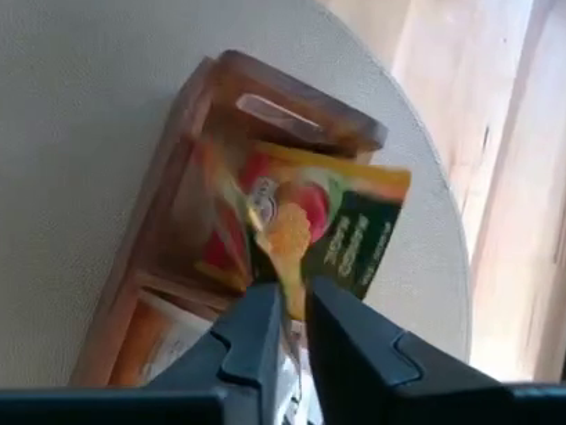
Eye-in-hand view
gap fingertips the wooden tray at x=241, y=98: 8.4 centimetres
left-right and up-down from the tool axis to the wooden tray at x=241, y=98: left by 1.5 centimetres, then up by 3.8 centimetres
